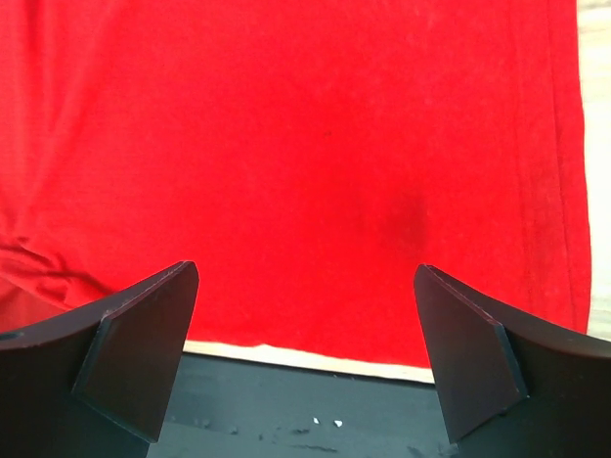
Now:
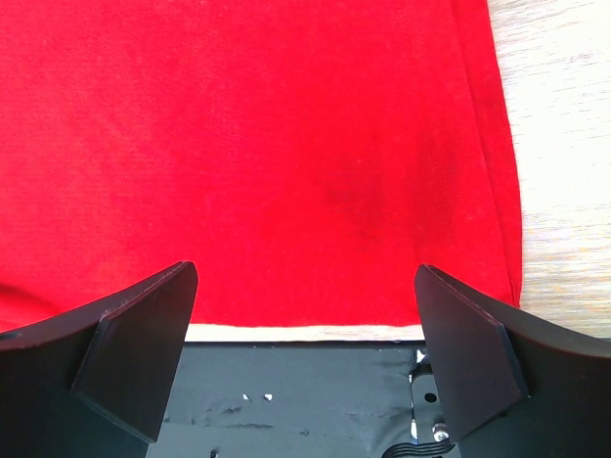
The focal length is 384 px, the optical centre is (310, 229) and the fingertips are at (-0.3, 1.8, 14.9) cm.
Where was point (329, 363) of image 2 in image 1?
[401, 399]
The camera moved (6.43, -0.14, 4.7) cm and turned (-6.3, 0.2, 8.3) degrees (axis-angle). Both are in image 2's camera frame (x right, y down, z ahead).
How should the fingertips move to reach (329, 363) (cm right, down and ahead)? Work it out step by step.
Match in image 1: (401, 399)
Lens distortion: small
Corrected for the turn = (401, 399) rotated by (6.3, -0.2, -8.3) degrees = (416, 337)
Disparity in x = 416 - 329 = 87 px
Pixels from centre = 416 - 310 = 106 px
Depth = (focal length × move right - pixels from centre × move ahead) / disparity = (384 × 6.43 - 106 × 4.7) / 87 = (2469.12 - 498.2) / 87 = 1970.92 / 87 = 22.7 cm
Right of the camera = (x - centre x) × depth / focal length = (329 - 310) × 22.7 / 384 = 1.1 cm
Down from the camera = (y - centre y) × depth / focal length = (363 - 229) × 22.7 / 384 = 7.9 cm
From the fingertips = (right, down, depth) - fingertips = (1.1, 7.9, 22.7) - (-0.3, 1.8, 14.9) = (1.4, 6.1, 7.8) cm
Between the fingers? no
